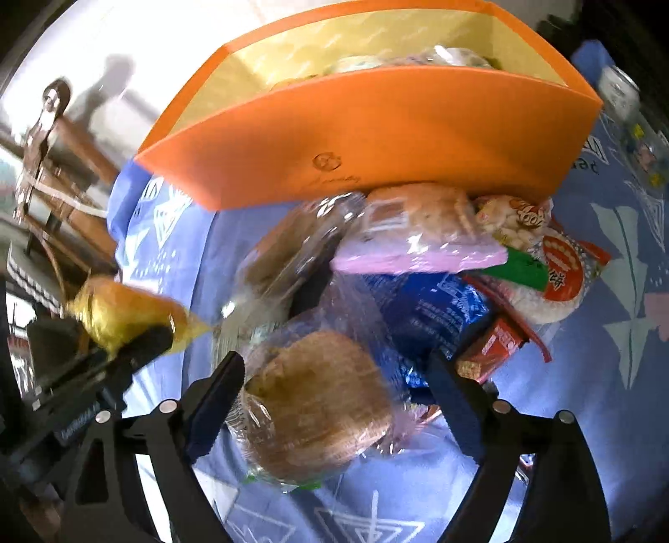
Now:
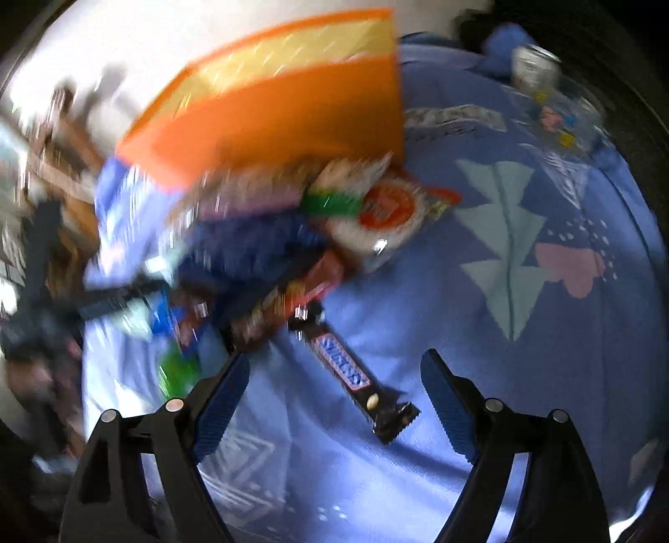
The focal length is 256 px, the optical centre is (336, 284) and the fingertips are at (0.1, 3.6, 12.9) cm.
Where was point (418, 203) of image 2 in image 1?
[583, 266]
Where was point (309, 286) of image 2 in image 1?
[484, 365]
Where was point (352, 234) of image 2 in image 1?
[533, 304]
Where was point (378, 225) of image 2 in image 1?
[559, 295]
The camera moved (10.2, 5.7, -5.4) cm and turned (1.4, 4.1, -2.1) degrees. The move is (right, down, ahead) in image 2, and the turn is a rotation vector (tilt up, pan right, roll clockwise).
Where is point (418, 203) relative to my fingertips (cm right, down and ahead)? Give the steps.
Same point in image 1: (583, 266)
Lens distortion: too large to triangulate
Depth ≈ 18.1 cm
Right of the camera ≈ 6.3 cm
Down from the camera ≈ -6.2 cm
From the fingertips = (right, down, depth) - fingertips = (6.3, -6.2, 18.1) - (0.1, 3.6, 12.9) = (6.2, -9.8, 5.2) cm
Between the fingers? no
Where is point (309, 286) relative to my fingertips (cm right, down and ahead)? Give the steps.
Same point in image 1: (484, 365)
Lens distortion: too large to triangulate
Depth ≈ 19.4 cm
Right of the camera = (x - centre x) · depth / focal length = (309 - 336) · 19.4 / 256 = -2.0 cm
Down from the camera = (y - centre y) · depth / focal length = (286 - 284) · 19.4 / 256 = 0.2 cm
From the fingertips = (right, down, depth) - fingertips = (-2.0, 0.2, 19.4) - (0.1, 3.6, 12.9) = (-2.1, -3.4, 6.5) cm
Between the fingers? no
